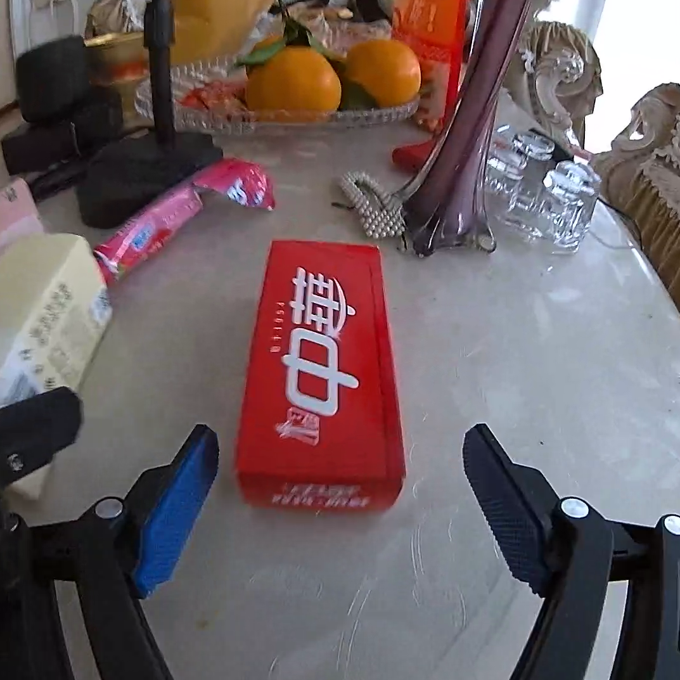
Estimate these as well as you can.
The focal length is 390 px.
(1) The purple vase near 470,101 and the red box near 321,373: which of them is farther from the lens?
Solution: purple vase
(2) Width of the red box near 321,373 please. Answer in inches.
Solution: 1.7
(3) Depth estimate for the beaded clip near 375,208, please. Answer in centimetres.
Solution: 22.9
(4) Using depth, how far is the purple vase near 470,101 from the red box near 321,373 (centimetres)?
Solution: 16.2
